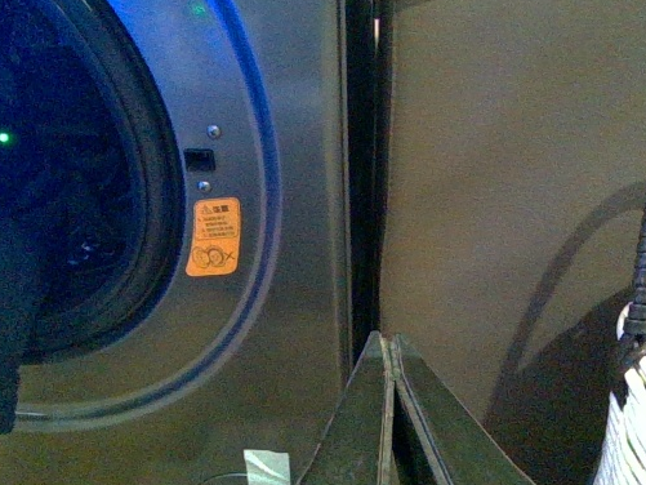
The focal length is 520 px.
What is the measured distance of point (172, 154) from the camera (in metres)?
0.309

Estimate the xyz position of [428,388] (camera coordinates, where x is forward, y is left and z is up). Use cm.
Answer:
(8.2, -1.7, -2.3)

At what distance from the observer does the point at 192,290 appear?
1.188ft

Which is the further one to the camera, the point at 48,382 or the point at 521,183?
the point at 48,382

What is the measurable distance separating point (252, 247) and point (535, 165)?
18.1 centimetres

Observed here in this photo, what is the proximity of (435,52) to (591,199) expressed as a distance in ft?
0.424

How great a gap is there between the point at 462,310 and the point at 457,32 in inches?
7.16

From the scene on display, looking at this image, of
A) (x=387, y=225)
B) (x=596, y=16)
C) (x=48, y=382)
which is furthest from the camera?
(x=48, y=382)

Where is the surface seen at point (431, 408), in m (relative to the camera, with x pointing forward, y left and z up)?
(0.077, -0.016, -0.025)

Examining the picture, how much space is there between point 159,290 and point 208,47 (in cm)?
17.8

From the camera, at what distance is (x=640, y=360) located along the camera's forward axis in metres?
0.198

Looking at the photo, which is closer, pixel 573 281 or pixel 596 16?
pixel 596 16

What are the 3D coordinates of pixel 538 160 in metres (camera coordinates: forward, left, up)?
(0.294, -0.125, 0.048)

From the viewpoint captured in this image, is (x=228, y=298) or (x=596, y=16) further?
(x=228, y=298)

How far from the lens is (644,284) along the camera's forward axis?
206 millimetres

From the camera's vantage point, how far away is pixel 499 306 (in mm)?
347

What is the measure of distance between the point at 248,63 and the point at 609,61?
190 millimetres

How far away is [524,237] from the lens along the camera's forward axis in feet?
1.052

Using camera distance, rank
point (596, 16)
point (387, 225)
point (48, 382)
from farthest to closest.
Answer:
1. point (48, 382)
2. point (387, 225)
3. point (596, 16)

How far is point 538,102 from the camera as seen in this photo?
27.7 centimetres

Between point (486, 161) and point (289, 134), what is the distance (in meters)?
0.116

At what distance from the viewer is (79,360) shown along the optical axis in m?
0.407

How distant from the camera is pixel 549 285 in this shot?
1.098 feet
